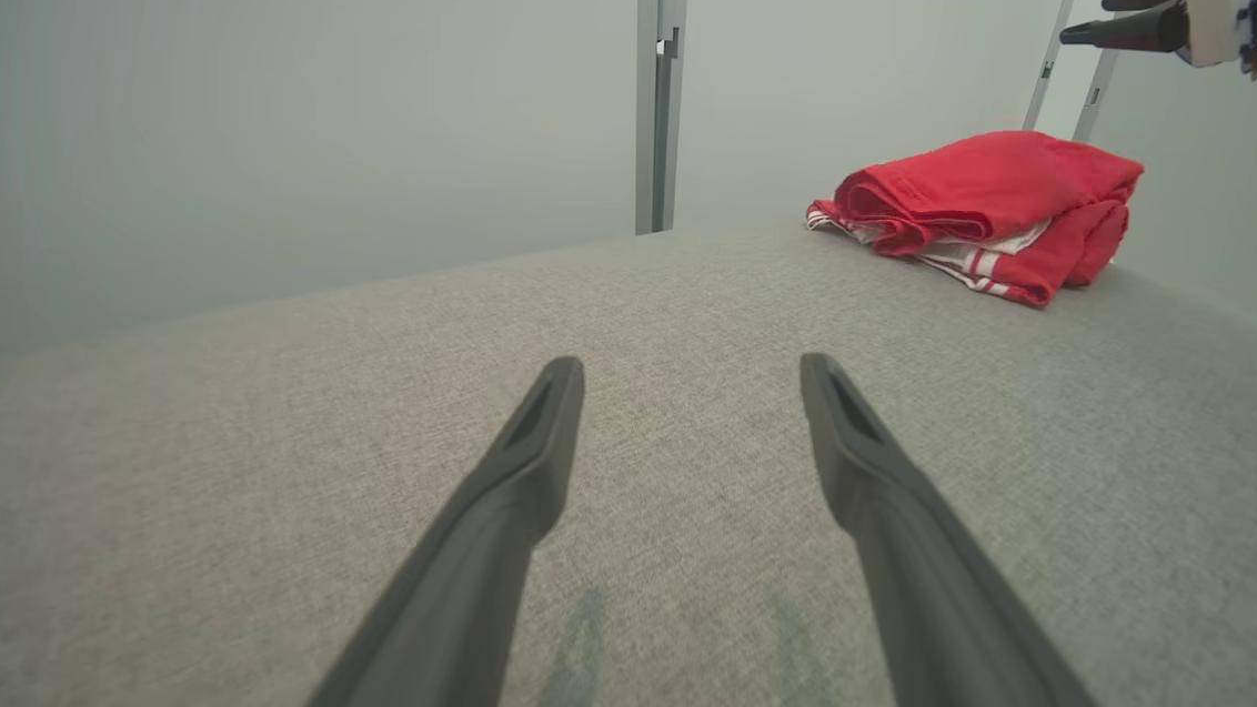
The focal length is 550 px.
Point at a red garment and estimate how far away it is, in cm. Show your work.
Position in the image: (978, 198)
Opposite edges: (864, 168), (1120, 243)
Size in pixels = sqrt((1120 - 864)^2 + (243 - 168)^2) = 267 px
Actual size: about 18.0 cm
Distance from the camera = focal length * actual size / size in pixels = 550 * 18.0 / 267 = 37.1 cm
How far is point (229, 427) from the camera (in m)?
0.182
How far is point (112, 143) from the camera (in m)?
0.416
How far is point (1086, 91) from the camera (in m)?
1.147
